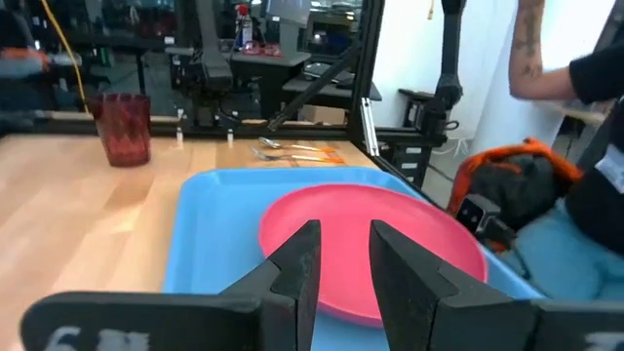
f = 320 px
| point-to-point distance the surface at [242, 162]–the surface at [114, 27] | 336.5 centimetres |
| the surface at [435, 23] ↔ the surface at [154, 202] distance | 358.3 centimetres |
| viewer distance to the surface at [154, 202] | 45.6 centimetres |
